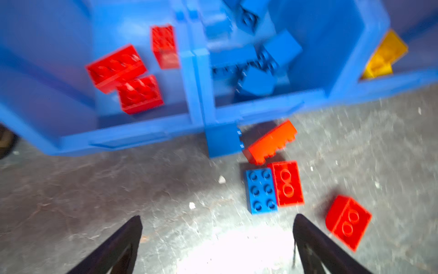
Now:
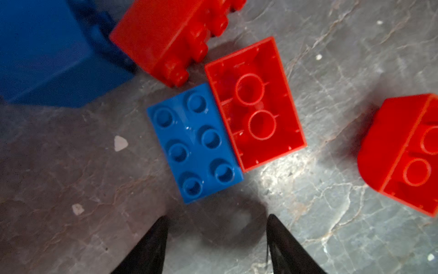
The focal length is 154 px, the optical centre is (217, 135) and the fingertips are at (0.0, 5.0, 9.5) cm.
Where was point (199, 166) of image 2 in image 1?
[262, 199]
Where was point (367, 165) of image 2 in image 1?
[329, 222]
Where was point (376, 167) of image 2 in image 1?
[331, 223]
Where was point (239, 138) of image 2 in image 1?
[278, 193]
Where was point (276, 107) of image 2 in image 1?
[294, 185]
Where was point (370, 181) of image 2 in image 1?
[329, 228]
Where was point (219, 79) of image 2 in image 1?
[273, 167]
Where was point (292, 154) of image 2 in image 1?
[298, 206]
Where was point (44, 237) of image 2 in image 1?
[170, 215]
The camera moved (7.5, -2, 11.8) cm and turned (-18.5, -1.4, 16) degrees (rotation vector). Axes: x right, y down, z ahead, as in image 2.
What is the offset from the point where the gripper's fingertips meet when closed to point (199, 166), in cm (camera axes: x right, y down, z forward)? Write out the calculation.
Same point in image 1: (262, 199)
Lens distortion: small
Without the rotation = (262, 199) rotated by (18.5, 1.4, -16) degrees = (272, 133)
Disparity in x = 272 − 199 = 73 px
Pixels from centre = 272 − 217 = 55 px
Depth = (focal length × move right − pixels from centre × move ahead) ÷ disparity = (154 × 7.5 − 55 × 11.8) ÷ 73 = (1155 − 649) ÷ 73 = 506 ÷ 73 = 6.9 cm
Right of the camera = (x − centre x) × depth ÷ focal length = (199 − 217) × 6.9 ÷ 154 = -0.8 cm
Down from the camera = (y − centre y) × depth ÷ focal length = (166 − 135) × 6.9 ÷ 154 = 1.4 cm
From the fingertips = (right, down, depth) − fingertips = (-0.8, 1.4, 6.9) − (0.0, 5.0, 9.5) = (-0.8, -3.6, -2.6) cm
Would closing now pinch that exact spot? no
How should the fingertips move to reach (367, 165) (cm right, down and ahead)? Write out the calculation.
Same point in image 1: (329, 222)
Lens distortion: small
Without the rotation = (329, 222) rotated by (18.5, 1.4, -16) degrees = (337, 136)
Disparity in x = 337 − 367 = -30 px
Pixels from centre = 337 − 217 = 120 px
Depth = (focal length × move right − pixels from centre × move ahead) ÷ disparity = (154 × 7.5 − 120 × 11.8) ÷ (-30) = (1155 − 1416) ÷ (-30) = -261 ÷ (-30) = 8.7 cm
Right of the camera = (x − centre x) × depth ÷ focal length = (367 − 217) × 8.7 ÷ 154 = 8.5 cm
Down from the camera = (y − centre y) × depth ÷ focal length = (165 − 135) × 8.7 ÷ 154 = 1.7 cm
From the fingertips = (right, down, depth) − fingertips = (8.5, 1.7, 8.7) − (0.0, 5.0, 9.5) = (8.5, -3.3, -0.8) cm
Would closing now pinch that exact spot? no
